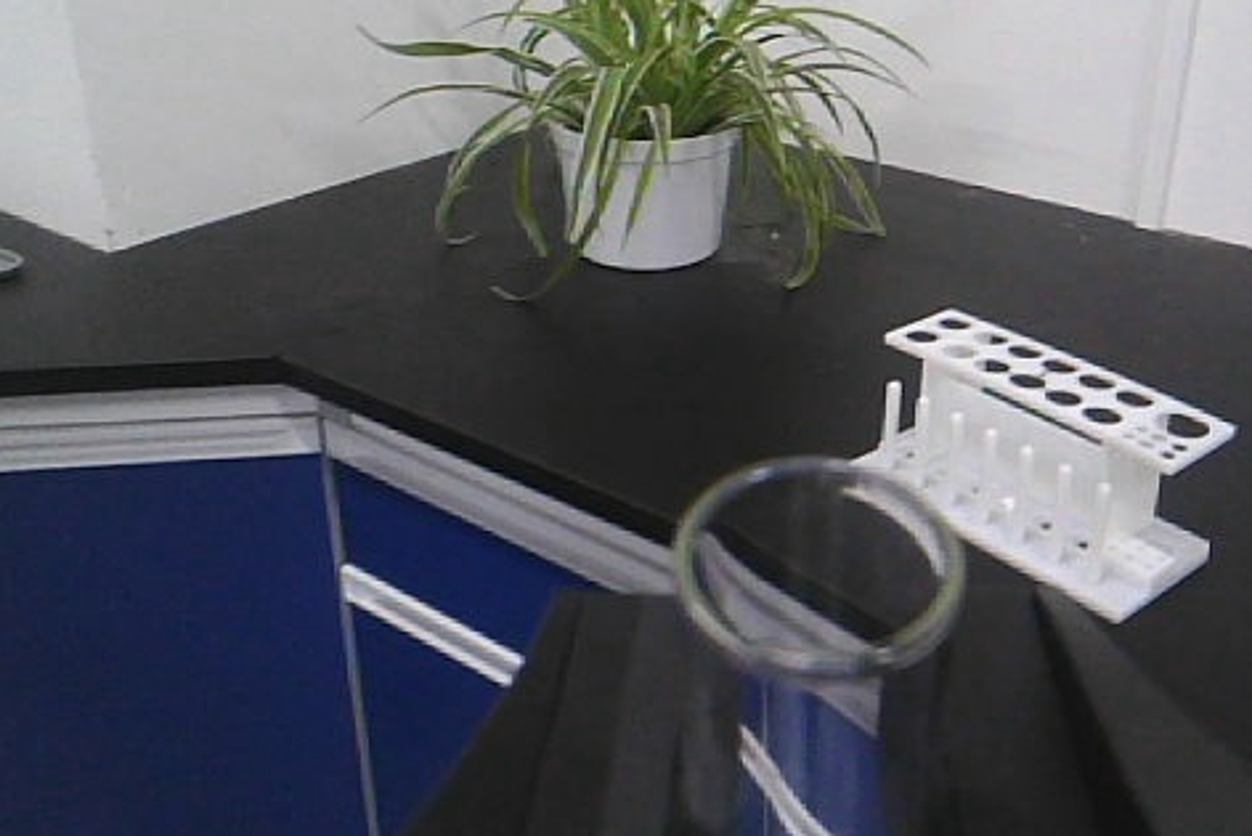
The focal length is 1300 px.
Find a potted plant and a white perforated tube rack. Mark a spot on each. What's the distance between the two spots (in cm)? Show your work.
Potted plant: pixel (656, 65), depth ≈ 109.2 cm
White perforated tube rack: pixel (1033, 444), depth ≈ 80.2 cm
Offset across the image ≈ 39.4 cm
Depth offset = 109.2 − 80.2 = 29.0 cm
Distance = √(offset across the image² + depth offset²) = √(39.4² + 29.0²) = 48.9 cm
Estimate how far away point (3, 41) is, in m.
1.156
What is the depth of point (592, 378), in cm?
99.2
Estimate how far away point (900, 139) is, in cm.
148.1
